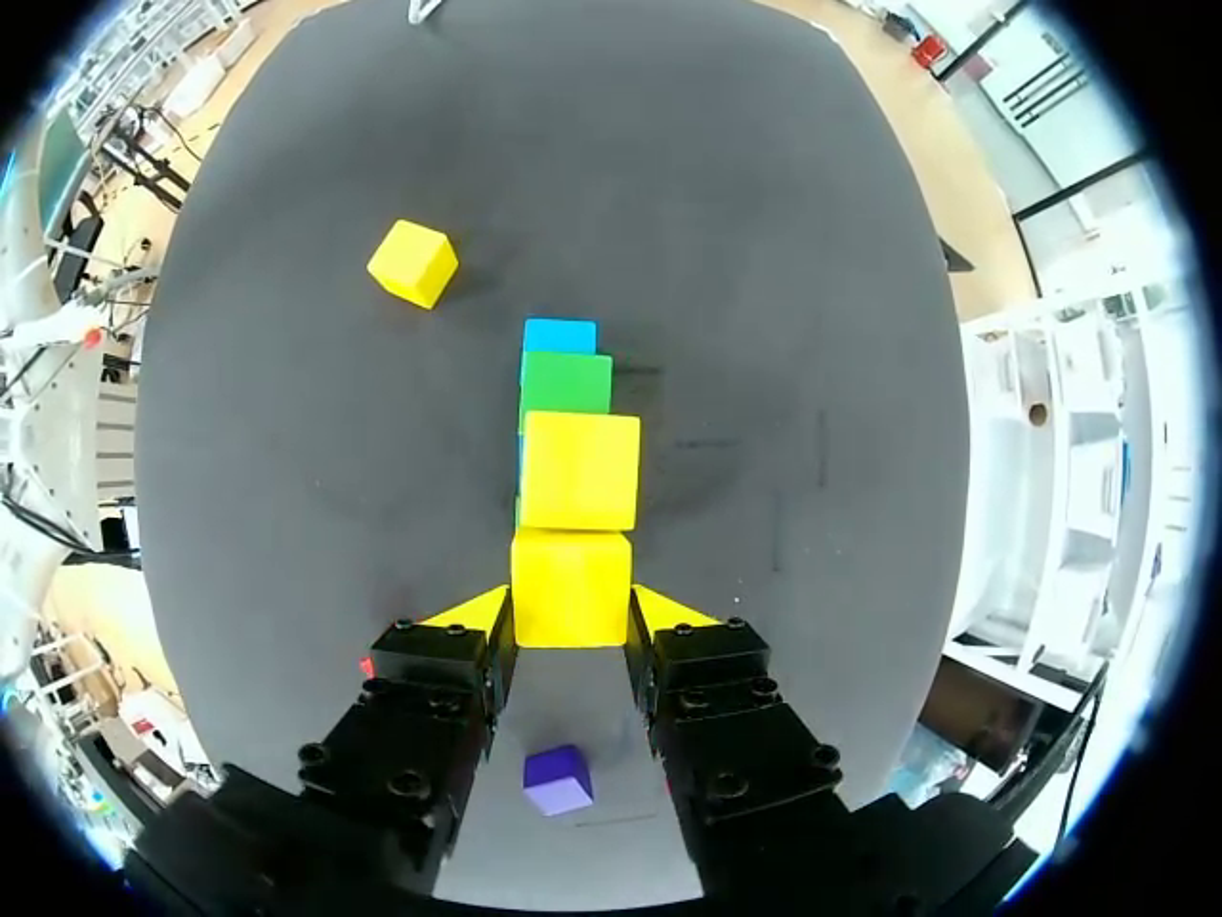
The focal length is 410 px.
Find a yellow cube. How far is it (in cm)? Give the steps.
Pixel: (569, 585)
Edges: (512, 589), (631, 589)
Apparent span = 631 - 512 = 119 px
Physical span ≈ 3.0 cm
Distance = focal length * physical span / apparent span = 410 * 3.0 / 119 = 10.3 cm
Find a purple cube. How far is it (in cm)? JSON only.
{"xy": [558, 780], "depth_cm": 16.0}
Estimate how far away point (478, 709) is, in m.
0.07
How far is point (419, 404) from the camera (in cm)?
18.5
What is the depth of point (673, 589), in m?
0.19
